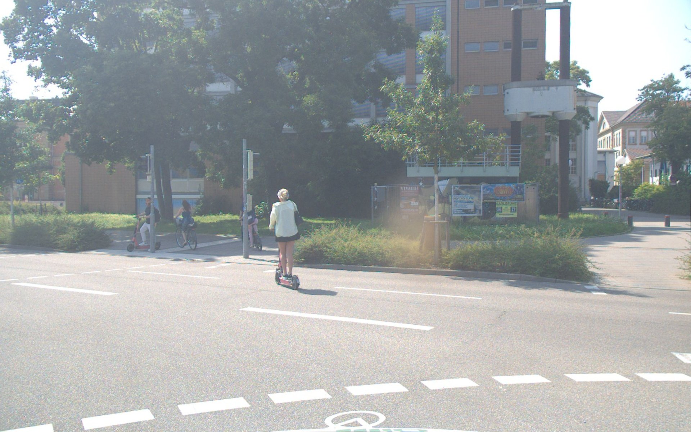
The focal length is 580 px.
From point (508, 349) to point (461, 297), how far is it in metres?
3.74

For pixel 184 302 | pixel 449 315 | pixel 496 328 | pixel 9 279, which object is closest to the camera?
pixel 496 328

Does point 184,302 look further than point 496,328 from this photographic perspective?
Yes

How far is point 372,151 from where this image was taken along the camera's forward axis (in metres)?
28.3

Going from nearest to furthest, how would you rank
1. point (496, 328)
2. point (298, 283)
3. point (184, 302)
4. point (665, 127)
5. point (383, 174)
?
point (496, 328) → point (184, 302) → point (298, 283) → point (383, 174) → point (665, 127)

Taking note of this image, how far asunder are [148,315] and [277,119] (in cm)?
1841

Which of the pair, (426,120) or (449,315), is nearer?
(449,315)

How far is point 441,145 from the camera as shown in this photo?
14.4 meters

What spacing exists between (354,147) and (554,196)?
557 inches

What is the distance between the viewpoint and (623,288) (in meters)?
11.9

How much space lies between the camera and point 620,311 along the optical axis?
9220mm

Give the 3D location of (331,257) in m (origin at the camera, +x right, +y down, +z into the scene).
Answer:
(-0.52, 1.15, 15.56)

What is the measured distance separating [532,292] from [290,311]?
16.1 ft

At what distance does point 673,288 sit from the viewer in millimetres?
11844

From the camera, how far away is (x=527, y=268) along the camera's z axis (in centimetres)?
1361

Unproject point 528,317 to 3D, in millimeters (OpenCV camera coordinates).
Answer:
(2641, 1490, 8642)

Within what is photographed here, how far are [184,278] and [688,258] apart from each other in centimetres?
1132

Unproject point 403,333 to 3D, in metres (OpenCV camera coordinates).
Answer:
(0.66, 1.46, 7.36)

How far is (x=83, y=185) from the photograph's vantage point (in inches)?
1813

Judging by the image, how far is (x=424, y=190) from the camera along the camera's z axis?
83.3ft

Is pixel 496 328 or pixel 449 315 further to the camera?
pixel 449 315

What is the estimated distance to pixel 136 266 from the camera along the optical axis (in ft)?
52.8

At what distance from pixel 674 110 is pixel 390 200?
26.1 meters
